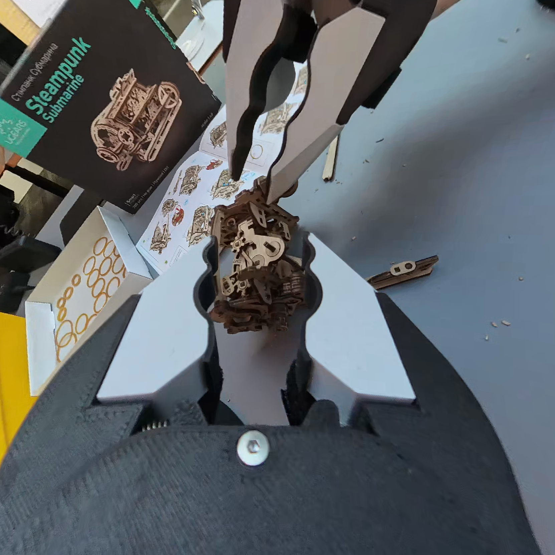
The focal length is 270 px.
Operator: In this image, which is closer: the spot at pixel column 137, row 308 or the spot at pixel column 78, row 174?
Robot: The spot at pixel column 137, row 308.
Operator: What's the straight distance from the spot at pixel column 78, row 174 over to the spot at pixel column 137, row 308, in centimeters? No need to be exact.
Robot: Approx. 31 cm.
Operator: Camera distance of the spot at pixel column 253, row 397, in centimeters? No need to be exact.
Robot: Approx. 21 cm.
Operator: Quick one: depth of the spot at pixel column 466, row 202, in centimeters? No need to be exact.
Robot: Approx. 18 cm.
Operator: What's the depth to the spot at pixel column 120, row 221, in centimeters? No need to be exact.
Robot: Approx. 38 cm.
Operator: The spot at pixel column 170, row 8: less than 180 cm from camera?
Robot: No.
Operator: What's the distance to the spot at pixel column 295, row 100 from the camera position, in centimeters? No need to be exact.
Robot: Approx. 28 cm.
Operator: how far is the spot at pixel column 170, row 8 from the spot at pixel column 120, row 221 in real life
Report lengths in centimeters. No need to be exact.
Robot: Approx. 401 cm.
